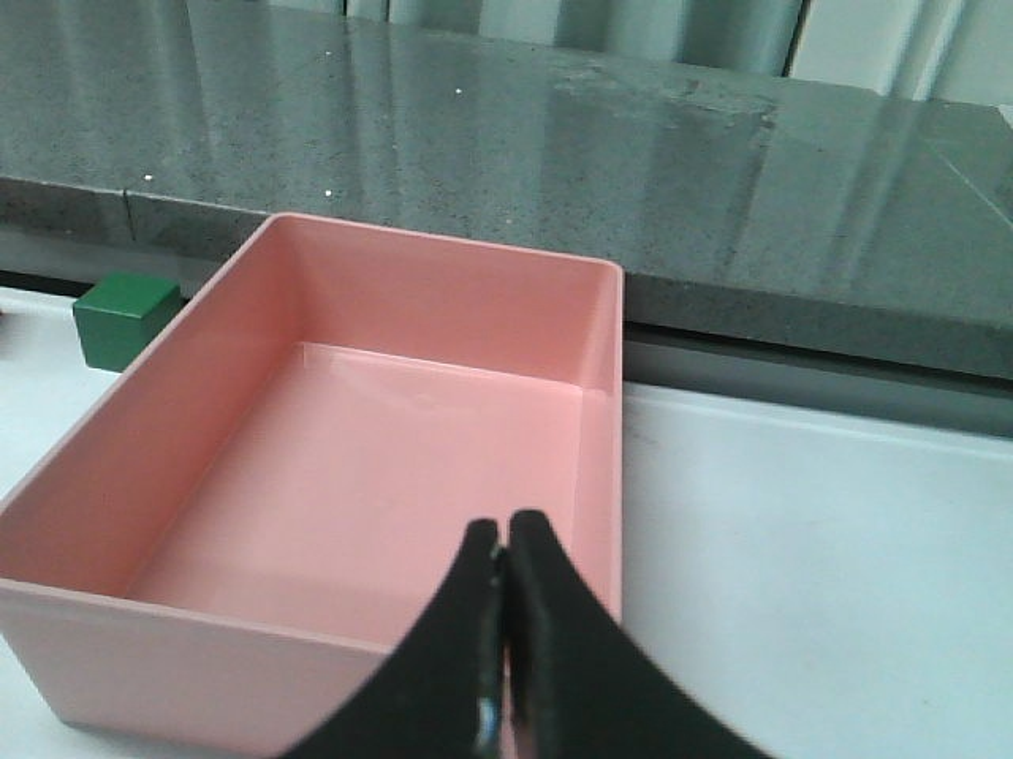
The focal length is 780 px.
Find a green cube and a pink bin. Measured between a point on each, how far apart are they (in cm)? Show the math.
Green cube: pixel (121, 315), depth: about 51.0 cm
Pink bin: pixel (241, 530), depth: about 42.8 cm
Gap across the image: about 16.1 cm
Depth gap = 51.0 - 42.8 = 8.2 cm
Straight-line distance = sqrt(gap across the image^2 + depth gap^2) = sqrt(16.1^2 + 8.2^2) = 18.1 cm
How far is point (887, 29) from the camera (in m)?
1.01
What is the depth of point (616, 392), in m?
0.41
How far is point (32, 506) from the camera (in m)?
0.31
